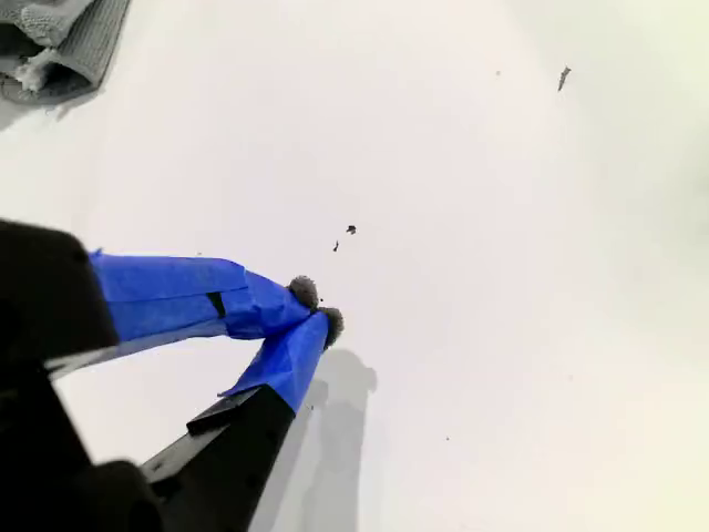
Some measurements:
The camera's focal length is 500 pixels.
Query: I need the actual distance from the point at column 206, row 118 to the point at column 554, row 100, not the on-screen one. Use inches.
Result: about 6.0 in
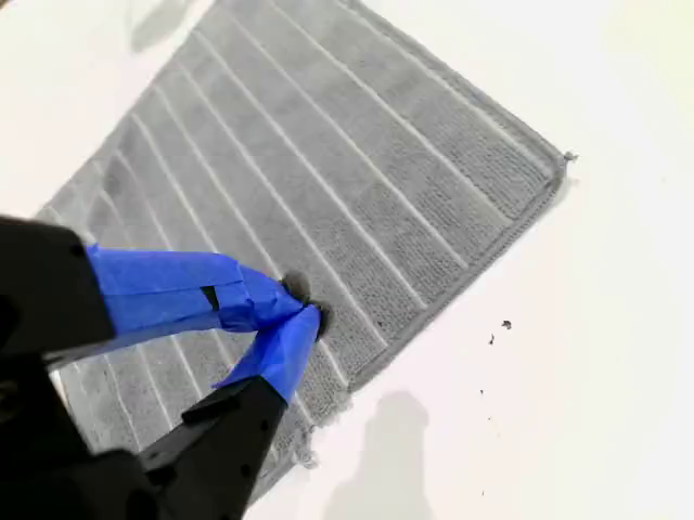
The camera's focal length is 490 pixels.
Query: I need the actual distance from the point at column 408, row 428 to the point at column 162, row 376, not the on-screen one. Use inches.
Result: about 6.1 in
